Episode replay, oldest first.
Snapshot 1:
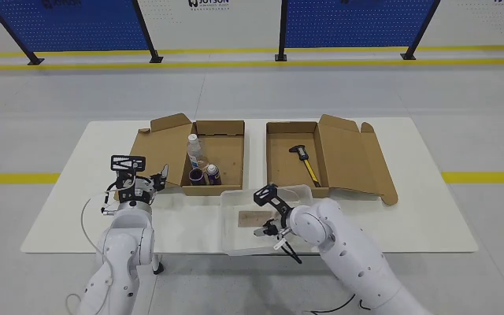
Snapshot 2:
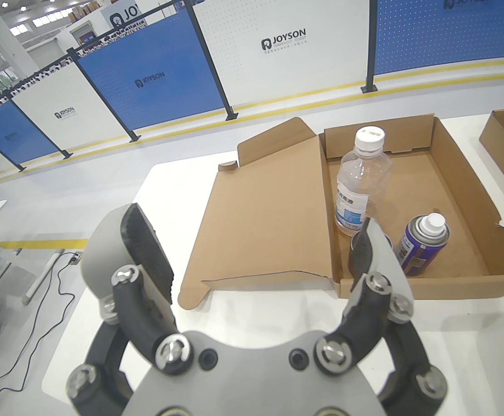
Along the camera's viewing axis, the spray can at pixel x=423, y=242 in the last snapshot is 24 cm out.
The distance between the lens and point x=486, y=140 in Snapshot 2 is 38 cm.
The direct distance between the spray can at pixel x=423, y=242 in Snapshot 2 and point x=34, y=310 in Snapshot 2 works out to 227 cm.
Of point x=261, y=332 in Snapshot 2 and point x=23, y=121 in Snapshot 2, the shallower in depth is point x=261, y=332 in Snapshot 2.
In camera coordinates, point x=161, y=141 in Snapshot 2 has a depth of 258 cm.
